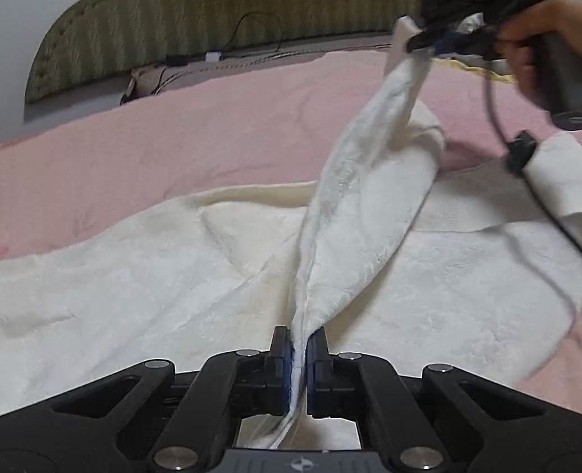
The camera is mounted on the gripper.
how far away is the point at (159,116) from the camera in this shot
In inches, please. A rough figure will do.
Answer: 21 inches.
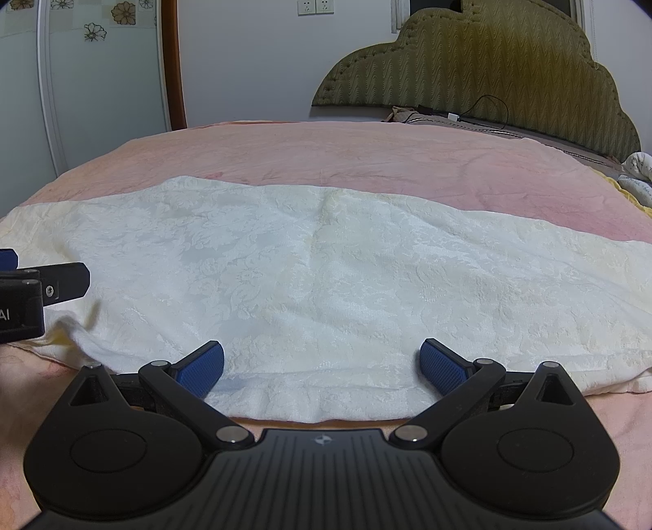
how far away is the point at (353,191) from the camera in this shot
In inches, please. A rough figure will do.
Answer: 11 inches.
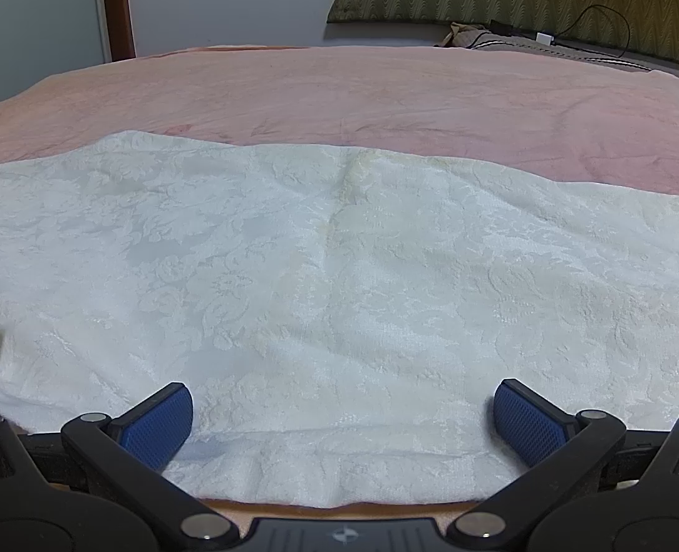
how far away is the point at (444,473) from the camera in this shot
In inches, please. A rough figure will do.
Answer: 5 inches.
